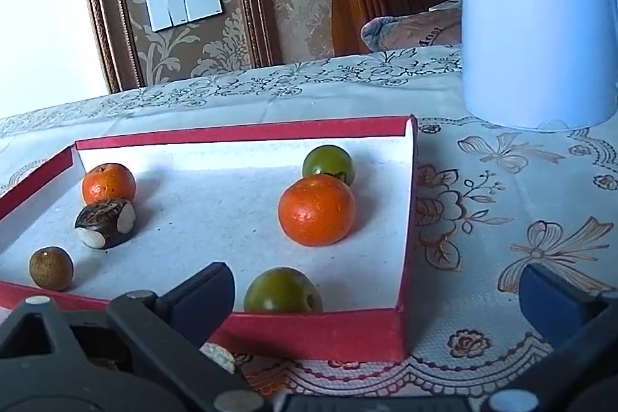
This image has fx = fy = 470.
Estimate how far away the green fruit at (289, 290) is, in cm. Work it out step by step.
Real size: about 3.0 cm
Edge pixels: (247, 290), (317, 290)
Size in the image = 317 - 247 = 70 px
Distance = focal length * real size / size in the image = 470 * 3.0 / 70 = 20.1 cm
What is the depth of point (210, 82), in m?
0.62
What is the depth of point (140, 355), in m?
0.07
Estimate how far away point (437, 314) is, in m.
0.21
